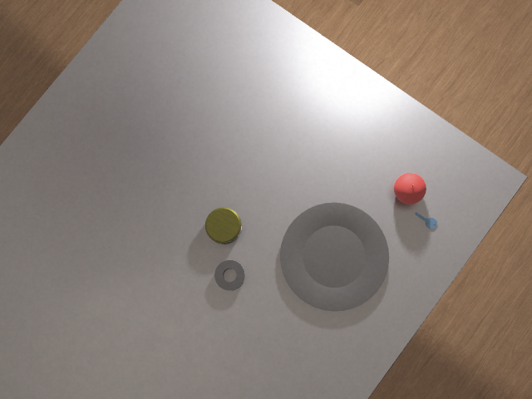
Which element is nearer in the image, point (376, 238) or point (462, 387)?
point (376, 238)

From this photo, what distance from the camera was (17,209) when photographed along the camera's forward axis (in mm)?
1499

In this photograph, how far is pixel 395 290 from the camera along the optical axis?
1.420 meters

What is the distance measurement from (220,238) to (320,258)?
23.9cm

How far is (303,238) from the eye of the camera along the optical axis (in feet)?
4.739

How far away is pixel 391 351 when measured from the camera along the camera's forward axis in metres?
1.398

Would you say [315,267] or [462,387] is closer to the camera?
[315,267]

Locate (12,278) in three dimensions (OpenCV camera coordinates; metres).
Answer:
(-0.610, 0.189, 1.471)

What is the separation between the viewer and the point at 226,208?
144.0 cm

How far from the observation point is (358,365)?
1.396 metres

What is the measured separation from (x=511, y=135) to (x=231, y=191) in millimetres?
1292

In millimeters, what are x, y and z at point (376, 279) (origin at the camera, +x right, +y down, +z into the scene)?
(257, 186, 1413)

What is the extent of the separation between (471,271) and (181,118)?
125.5 cm

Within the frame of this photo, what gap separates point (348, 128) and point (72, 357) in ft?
2.797

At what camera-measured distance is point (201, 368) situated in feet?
4.636

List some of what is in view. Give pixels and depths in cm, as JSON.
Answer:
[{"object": "can", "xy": [224, 225], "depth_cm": 143.1}]

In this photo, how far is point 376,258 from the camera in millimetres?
1424
